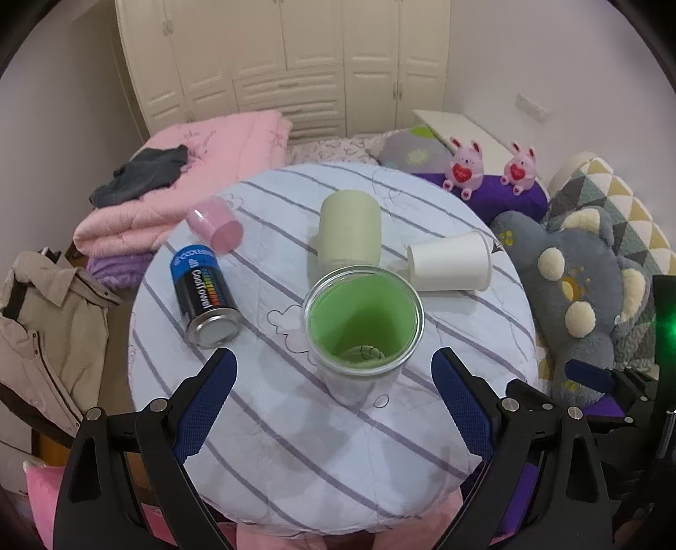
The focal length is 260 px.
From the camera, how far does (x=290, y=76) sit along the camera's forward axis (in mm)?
1389

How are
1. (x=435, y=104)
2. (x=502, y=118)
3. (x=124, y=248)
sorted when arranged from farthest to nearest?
1. (x=435, y=104)
2. (x=502, y=118)
3. (x=124, y=248)

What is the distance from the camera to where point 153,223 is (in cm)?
75.2

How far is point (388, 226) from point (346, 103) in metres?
1.728

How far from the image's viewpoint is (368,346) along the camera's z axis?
0.246 metres

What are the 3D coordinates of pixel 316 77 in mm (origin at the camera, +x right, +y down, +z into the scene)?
(-110, -1399, 1415)

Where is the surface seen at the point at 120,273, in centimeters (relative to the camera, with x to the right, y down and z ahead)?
(-92.0, -2.1, 85.7)

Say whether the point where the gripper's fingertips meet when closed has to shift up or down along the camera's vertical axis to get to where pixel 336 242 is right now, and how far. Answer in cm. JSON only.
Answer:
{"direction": "up", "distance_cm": 7.3}

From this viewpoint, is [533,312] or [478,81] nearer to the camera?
[533,312]

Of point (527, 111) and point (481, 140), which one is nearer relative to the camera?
point (527, 111)

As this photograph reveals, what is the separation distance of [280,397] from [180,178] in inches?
36.38

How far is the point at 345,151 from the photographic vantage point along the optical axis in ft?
4.427

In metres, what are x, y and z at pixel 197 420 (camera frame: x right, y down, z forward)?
(-0.047, 0.050, 0.072)

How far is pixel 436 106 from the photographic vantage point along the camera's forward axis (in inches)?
63.43

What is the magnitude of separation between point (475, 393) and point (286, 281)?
0.266 meters

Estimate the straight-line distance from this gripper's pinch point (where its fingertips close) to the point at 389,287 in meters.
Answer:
0.051

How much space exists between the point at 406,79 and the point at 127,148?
3212 mm

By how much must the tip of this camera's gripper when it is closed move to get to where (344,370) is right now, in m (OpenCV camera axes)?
(0.006, 0.010, -0.009)

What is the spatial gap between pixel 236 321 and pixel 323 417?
0.423ft

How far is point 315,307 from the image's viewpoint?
5.75 inches

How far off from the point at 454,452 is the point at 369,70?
6.665 feet

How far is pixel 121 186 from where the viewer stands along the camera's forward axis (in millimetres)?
761

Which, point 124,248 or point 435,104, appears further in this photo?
point 435,104

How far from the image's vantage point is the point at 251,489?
0.171m

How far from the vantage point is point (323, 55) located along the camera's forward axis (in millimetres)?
1287

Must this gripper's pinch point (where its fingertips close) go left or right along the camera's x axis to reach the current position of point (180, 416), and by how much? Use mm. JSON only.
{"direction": "left", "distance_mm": 48}

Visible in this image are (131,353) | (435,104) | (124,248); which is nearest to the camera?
(131,353)
